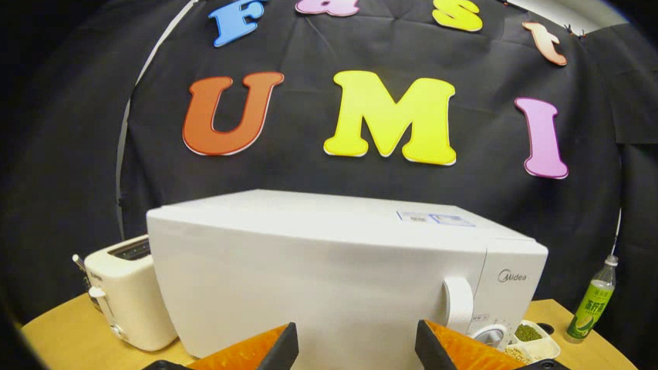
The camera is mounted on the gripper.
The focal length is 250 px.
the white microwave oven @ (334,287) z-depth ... 17.2 cm.
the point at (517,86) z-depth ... 53.9 cm.
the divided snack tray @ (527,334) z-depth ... 25.6 cm.
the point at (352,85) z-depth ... 62.5 cm.
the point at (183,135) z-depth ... 65.4 cm.
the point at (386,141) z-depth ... 60.3 cm.
